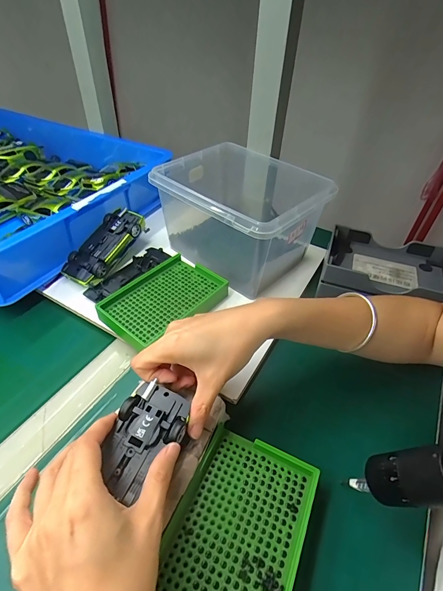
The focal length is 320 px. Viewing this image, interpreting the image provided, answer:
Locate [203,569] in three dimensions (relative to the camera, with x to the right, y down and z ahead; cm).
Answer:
(-1.2, 18.9, 22.1)

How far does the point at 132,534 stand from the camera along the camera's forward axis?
0.588ft

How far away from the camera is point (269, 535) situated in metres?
0.236

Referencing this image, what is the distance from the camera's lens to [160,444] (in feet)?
0.774

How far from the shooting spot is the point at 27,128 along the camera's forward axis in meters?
0.747

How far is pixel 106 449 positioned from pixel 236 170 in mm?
431

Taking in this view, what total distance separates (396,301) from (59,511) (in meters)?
0.325

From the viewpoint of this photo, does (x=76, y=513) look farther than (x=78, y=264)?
No

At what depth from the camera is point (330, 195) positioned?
39.8 centimetres

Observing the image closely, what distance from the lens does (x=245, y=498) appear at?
0.830ft

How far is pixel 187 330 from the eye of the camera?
0.261 m

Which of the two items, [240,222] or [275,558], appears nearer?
[275,558]

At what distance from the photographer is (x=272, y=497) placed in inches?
10.00

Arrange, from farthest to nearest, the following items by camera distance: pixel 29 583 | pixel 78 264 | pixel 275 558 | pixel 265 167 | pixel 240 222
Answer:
pixel 265 167 > pixel 78 264 > pixel 240 222 > pixel 275 558 > pixel 29 583

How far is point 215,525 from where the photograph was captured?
0.240 meters

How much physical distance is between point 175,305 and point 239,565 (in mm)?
252

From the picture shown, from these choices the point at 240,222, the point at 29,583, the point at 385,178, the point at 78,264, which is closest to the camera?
the point at 29,583

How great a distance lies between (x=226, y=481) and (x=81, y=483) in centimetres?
12.2

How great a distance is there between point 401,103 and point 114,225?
49.5 centimetres

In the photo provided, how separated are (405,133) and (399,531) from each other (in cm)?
67.0

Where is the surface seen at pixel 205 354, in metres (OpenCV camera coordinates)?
(-0.013, 0.047, 0.252)

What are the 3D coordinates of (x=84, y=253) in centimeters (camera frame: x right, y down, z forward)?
(-18.6, -5.6, 43.5)

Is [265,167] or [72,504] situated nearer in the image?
[72,504]
